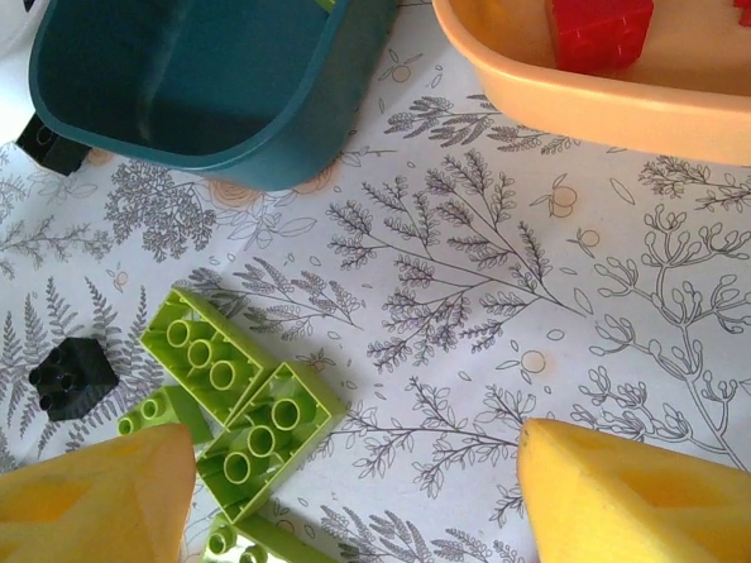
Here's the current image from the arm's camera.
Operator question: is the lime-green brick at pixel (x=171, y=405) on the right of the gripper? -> no
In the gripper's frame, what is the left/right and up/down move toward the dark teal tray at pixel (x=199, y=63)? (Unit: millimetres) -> 87 mm left / 54 mm up
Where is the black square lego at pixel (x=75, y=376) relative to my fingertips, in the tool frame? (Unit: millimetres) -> 139 mm left / 87 mm down / 131 mm forward
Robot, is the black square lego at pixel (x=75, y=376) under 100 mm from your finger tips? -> no
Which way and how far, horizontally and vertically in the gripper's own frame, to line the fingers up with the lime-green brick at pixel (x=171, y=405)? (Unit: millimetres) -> 83 mm left / 86 mm down
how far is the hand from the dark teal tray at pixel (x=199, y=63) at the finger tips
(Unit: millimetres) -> 258 mm
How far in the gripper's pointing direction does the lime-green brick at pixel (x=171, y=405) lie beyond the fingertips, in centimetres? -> 10.9 cm
